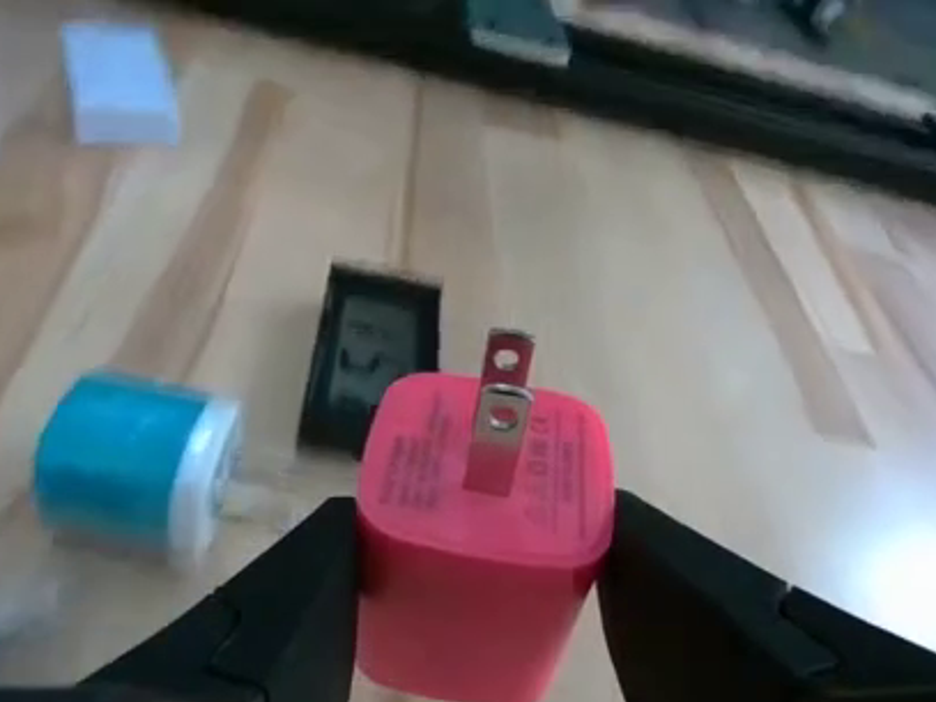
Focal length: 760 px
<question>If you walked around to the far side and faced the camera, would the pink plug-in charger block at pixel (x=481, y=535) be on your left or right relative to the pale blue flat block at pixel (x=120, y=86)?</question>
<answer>Left</answer>
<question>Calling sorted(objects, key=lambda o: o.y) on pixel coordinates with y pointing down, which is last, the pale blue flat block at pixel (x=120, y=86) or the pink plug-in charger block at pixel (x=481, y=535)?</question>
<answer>The pink plug-in charger block</answer>
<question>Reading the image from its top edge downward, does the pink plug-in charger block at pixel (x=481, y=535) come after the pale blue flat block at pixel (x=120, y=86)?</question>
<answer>Yes</answer>
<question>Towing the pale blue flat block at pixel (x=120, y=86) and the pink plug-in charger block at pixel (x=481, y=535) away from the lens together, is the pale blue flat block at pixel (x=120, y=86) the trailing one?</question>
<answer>No</answer>
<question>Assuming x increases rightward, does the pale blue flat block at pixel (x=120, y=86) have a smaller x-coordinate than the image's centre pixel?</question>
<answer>Yes</answer>
